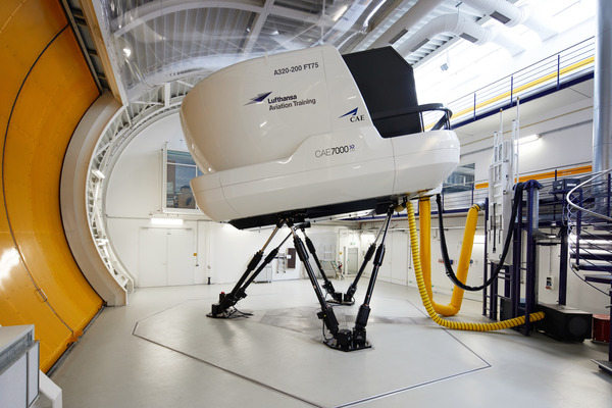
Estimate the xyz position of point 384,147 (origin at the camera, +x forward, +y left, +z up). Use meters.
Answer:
(3.42, -0.91, 0.66)

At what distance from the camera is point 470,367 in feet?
12.4

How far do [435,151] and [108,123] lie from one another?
5.37 meters

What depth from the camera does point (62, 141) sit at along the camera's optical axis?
5.04 metres

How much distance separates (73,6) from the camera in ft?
11.0

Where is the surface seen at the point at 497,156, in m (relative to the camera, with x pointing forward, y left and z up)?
(6.31, -4.10, 1.02)

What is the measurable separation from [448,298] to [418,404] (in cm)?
670

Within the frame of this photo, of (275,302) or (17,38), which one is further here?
(275,302)

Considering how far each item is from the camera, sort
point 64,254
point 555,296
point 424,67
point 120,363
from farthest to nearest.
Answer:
point 424,67 → point 555,296 → point 64,254 → point 120,363

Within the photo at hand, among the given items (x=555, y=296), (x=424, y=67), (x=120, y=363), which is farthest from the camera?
(x=424, y=67)

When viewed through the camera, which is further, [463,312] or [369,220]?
[369,220]

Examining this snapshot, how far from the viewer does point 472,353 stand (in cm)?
430

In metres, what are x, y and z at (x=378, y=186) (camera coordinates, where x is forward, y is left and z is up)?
(3.47, -0.86, 0.21)

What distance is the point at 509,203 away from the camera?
232 inches

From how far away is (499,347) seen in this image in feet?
15.1

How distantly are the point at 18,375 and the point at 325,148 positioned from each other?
293 cm

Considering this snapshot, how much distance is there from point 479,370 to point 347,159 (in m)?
3.16

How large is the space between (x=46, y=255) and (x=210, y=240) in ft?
21.3

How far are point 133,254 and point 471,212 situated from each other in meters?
10.2

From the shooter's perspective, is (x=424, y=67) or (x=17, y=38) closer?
(x=17, y=38)

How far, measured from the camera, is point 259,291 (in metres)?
9.38

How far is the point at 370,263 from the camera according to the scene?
41.7 ft

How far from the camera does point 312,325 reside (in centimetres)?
550
